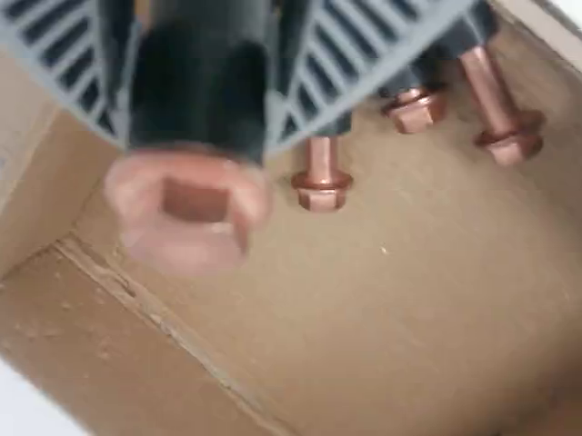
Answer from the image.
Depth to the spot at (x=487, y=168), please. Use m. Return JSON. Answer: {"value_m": 0.166}
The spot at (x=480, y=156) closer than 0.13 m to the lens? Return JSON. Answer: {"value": false}
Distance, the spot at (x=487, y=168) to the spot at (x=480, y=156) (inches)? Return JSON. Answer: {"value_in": 0.2}
